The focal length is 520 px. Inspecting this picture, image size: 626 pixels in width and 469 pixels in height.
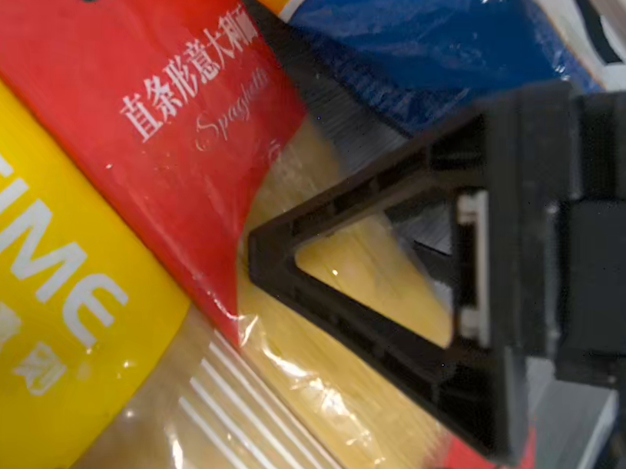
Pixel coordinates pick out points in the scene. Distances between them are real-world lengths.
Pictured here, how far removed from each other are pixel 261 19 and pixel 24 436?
0.159m

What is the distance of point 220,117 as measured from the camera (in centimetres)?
14.8

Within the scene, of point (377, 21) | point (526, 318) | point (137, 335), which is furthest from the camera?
point (377, 21)

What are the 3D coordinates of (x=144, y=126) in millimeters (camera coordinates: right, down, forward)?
(-45, -27, 129)

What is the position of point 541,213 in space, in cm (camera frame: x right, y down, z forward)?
(4.0, -0.4, 10.0)

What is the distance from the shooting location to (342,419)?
162 millimetres

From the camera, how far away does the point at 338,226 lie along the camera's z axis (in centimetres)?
12.8

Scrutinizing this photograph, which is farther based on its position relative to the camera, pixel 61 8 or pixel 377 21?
pixel 377 21

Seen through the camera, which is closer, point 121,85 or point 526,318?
point 526,318

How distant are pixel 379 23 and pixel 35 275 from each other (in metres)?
0.130

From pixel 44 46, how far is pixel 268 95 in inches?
2.82

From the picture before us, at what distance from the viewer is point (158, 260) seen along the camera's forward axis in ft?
0.431

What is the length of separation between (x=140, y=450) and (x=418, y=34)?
0.147 metres

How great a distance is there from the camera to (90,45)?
120 millimetres

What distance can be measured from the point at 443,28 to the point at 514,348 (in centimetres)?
11.1

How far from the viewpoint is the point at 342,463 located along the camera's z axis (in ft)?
0.535

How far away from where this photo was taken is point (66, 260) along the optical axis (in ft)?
0.371

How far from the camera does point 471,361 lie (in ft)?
0.348

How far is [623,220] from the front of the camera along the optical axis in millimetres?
101

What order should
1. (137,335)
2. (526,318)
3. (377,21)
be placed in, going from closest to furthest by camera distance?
(526,318), (137,335), (377,21)

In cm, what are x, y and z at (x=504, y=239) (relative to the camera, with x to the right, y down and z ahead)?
(3.4, 0.0, 10.1)

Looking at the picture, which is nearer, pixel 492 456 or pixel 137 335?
pixel 492 456

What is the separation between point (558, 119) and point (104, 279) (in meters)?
0.100
